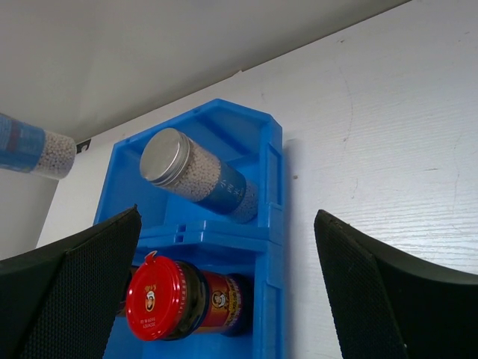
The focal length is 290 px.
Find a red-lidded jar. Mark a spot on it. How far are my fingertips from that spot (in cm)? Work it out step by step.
Where the fingertips would meet: at (226, 216), depth ≈ 14.9 cm
Red-lidded jar: at (175, 301), depth ≈ 22.3 cm
Ahead = object depth - fingertip depth = 22.3 - 14.9 = 7.4 cm
Right of the fingertips ≈ -4.3 cm
Down from the fingertips ≈ 7.3 cm
Total distance = √(ahead² + right² + down²) = √(7.4² + (-4.3)² + 7.3²) = 11.2 cm
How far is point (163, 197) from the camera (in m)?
0.481
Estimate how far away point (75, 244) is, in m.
0.097
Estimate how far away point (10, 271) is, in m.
0.072
